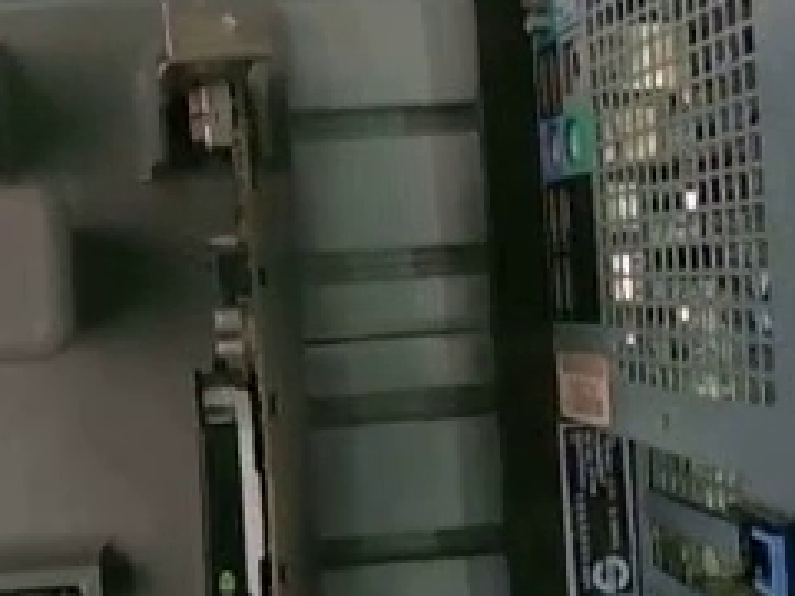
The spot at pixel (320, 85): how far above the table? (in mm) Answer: 0
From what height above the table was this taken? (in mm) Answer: 364
